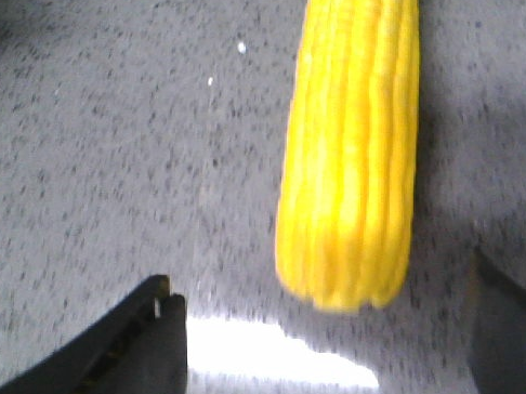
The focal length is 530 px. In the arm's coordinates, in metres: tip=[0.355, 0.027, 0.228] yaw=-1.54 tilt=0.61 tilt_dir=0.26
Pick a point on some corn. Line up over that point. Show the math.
Corn: at (343, 222)
Where the gripper would land: (357, 302)
Gap right in the image: about -0.003 m
Gap up in the image: about 0.027 m
Image right, in the arm's axes = (cos(yaw), sin(yaw)) = (cos(-1.54), sin(-1.54)) = (0.031, -1.000)
Image up, in the arm's axes = (-sin(yaw), cos(yaw)) = (1.000, 0.031)
Move = gap right * image right + gap up * image up = -0.003 * (0.031, -1.000) + 0.027 * (1.000, 0.031) = (0.027, 0.004) m
Goal = tip + move = (0.355, 0.027) + (0.027, 0.004) = (0.382, 0.031) m
Length of the move = sqrt(0.027^2 + 0.004^2) = 0.027 m
Lined up already (within 0.02 m)? 0.027 >= 0.02, so no
